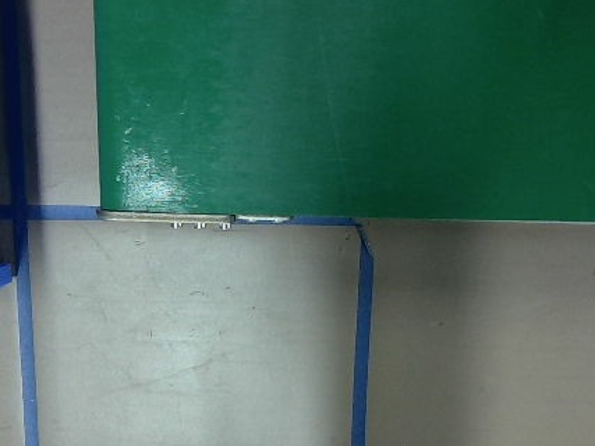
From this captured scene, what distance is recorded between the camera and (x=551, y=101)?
1.214 feet

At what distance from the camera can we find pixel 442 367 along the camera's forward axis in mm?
460

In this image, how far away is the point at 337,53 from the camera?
1.205 feet

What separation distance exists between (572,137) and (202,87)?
211 millimetres

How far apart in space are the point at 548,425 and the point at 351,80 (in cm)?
29.1

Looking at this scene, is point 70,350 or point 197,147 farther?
point 70,350

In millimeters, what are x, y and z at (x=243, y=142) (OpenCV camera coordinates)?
(-31, -46, 372)

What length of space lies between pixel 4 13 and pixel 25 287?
0.18m

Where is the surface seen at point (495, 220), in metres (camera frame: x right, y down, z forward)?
(0.114, -0.001, 0.375)

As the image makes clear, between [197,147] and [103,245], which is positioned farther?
[103,245]

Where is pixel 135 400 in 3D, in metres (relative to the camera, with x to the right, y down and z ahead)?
(-0.118, 0.130, 0.463)

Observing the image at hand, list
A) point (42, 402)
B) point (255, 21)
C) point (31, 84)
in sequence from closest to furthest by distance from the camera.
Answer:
point (255, 21)
point (31, 84)
point (42, 402)

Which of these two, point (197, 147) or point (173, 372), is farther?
point (173, 372)

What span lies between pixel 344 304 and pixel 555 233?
0.15 meters

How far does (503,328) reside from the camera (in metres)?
0.46

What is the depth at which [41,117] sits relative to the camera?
1.436ft

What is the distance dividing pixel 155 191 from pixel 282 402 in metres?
0.19

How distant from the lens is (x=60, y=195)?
0.45 m

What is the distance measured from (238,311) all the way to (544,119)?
23.4cm

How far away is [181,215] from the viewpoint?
0.38m

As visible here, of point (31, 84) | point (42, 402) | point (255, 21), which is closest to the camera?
point (255, 21)

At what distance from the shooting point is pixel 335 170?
0.37 m

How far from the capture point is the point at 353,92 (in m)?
0.37
